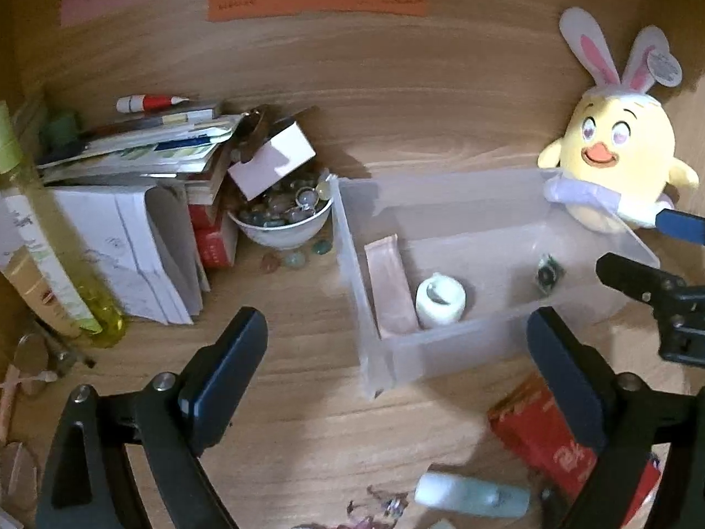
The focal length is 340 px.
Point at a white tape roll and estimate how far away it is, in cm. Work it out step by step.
Position in the image: (439, 295)
Edges: (415, 304), (465, 293)
Span in pixels = √((465 − 415)² + (304 − 293)²) = 51 px
Physical span ≈ 4.0 cm
Depth = focal length × physical span ÷ span in pixels = 340 × 4.0 ÷ 51 = 26.7 cm
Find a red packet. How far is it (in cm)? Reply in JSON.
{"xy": [528, 419], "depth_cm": 17.7}
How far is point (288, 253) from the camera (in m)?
0.312
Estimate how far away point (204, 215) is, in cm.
24.3
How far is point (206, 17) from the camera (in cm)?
23.7
